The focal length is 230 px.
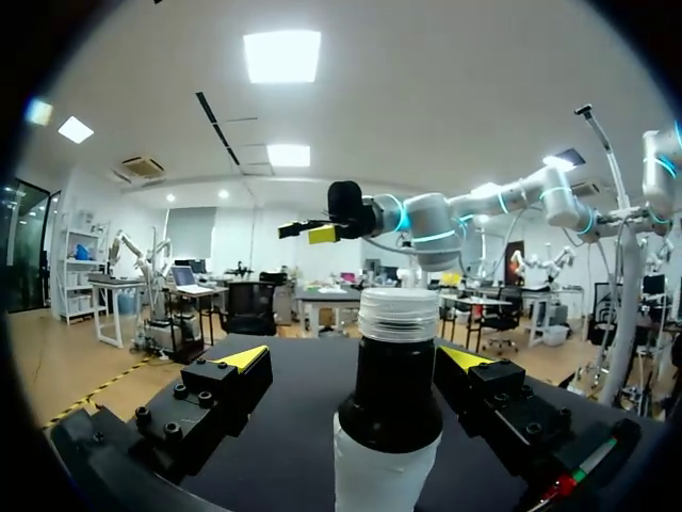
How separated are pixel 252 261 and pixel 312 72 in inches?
119.84

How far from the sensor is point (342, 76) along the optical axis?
1201 millimetres

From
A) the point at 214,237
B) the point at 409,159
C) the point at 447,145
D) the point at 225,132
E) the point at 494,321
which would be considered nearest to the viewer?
the point at 225,132

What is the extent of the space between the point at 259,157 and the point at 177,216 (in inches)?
92.32

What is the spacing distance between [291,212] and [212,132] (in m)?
2.126

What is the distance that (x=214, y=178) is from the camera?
8.490 ft

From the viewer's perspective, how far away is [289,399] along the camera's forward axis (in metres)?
0.318

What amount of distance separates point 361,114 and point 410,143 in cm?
67.4

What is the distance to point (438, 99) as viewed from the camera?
4.467 ft

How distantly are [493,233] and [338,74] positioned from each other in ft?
14.306

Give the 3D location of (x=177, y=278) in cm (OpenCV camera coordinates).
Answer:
(-143.1, 14.6, 151.6)

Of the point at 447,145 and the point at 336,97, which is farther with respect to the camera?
the point at 447,145

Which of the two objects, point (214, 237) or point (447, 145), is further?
point (214, 237)

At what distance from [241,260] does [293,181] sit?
5.286 ft

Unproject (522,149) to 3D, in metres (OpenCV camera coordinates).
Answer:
(1.979, -1.258, 1.727)

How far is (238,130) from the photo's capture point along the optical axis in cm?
173.4

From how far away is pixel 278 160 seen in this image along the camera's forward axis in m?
2.377

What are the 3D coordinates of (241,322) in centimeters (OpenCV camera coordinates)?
(-82.4, 47.7, 158.8)

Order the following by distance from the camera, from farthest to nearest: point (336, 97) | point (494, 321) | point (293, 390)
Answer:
point (494, 321), point (336, 97), point (293, 390)

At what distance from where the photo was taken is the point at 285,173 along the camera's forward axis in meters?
2.737

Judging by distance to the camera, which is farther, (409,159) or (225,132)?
(409,159)

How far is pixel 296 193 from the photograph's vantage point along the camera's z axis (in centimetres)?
321.6

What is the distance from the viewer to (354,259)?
389.3 centimetres
